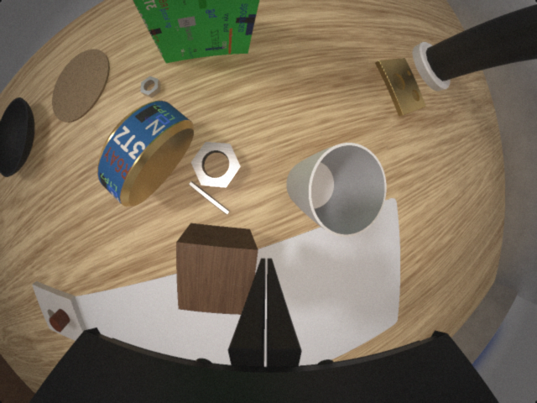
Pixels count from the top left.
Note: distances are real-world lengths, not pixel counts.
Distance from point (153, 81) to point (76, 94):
11.1 centimetres
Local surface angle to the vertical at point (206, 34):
0°
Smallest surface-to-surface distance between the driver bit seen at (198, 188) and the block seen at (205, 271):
1.3 centimetres
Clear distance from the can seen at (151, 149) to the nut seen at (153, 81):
3.9 centimetres
